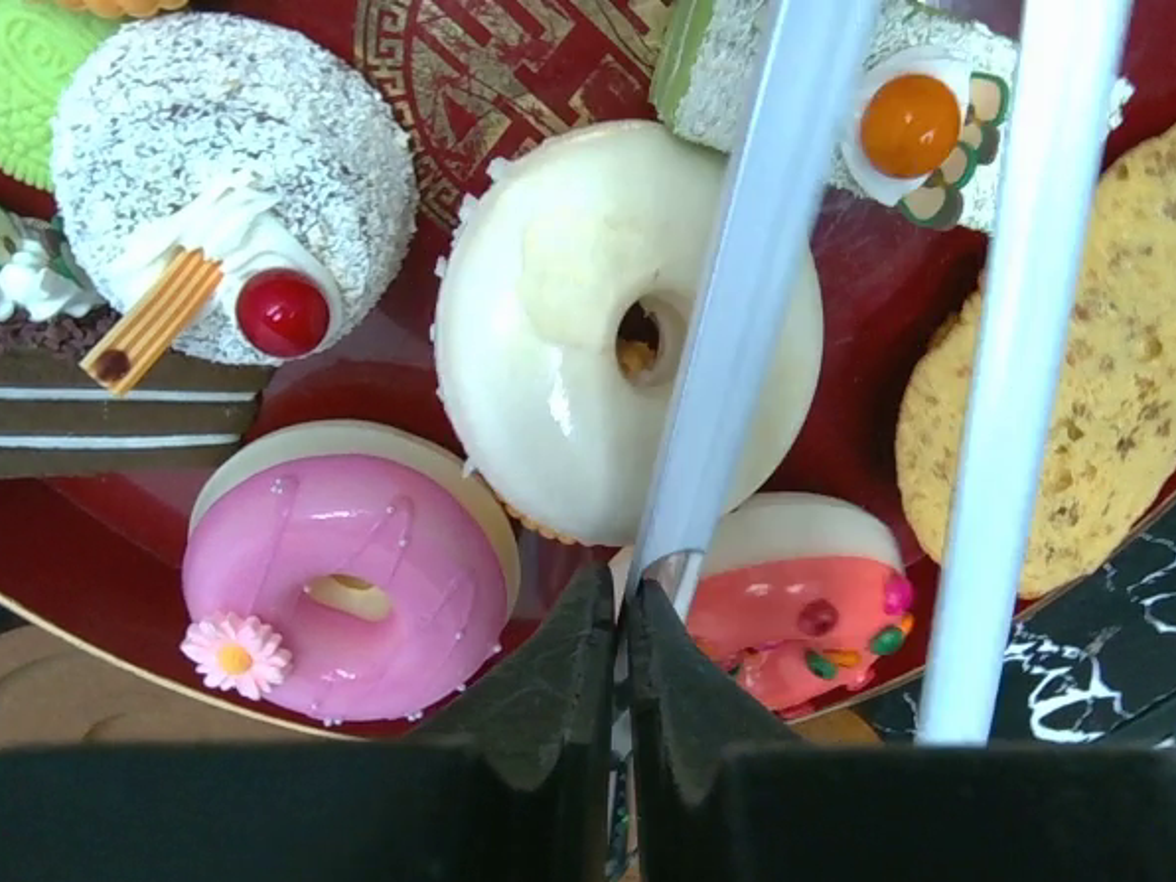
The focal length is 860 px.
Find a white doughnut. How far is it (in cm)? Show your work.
Pixel: (583, 235)
Edges: (513, 506), (614, 122)
Size in pixels = sqrt((614 - 513)**2 + (506 - 122)**2) = 397 px
Actual size ~ 6.0 cm
Distance = focal length * actual size / size in pixels = 860 * 6.0 / 397 = 13.0 cm
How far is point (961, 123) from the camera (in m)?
0.118
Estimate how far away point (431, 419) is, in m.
0.182
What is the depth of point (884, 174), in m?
0.120
